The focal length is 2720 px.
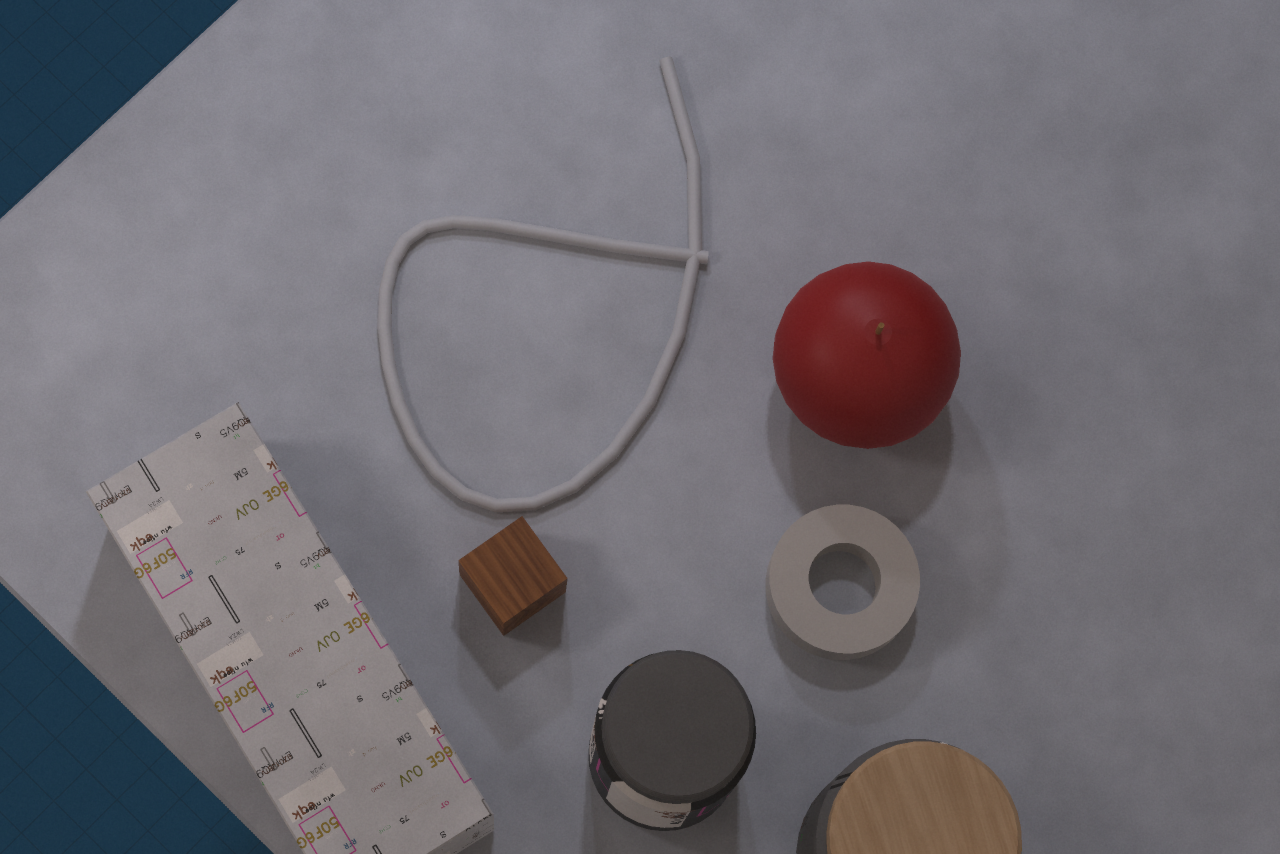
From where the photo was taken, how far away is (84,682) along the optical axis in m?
1.96

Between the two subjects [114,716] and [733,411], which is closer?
[733,411]

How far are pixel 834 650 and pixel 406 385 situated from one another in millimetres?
226

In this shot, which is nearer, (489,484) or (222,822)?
(489,484)

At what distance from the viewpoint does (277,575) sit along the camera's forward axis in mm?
1128

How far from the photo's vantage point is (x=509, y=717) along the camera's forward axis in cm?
119.0

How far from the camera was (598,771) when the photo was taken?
113.2 centimetres

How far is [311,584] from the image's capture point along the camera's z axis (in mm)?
1128

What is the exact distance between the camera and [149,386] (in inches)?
47.93

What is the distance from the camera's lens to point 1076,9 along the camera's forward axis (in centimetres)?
128.3

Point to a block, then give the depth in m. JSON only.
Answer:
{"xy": [512, 575], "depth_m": 1.171}

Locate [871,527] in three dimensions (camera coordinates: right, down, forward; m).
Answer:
(0.102, 0.044, 1.199)

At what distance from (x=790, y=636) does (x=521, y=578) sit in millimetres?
123

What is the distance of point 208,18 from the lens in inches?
82.22

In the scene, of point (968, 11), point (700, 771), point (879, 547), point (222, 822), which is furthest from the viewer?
point (222, 822)

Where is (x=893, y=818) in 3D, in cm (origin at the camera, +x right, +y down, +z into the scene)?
(10.1, 15.6, 108.5)

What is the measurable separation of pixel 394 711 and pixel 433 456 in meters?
0.14

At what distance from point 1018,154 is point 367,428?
0.33 metres
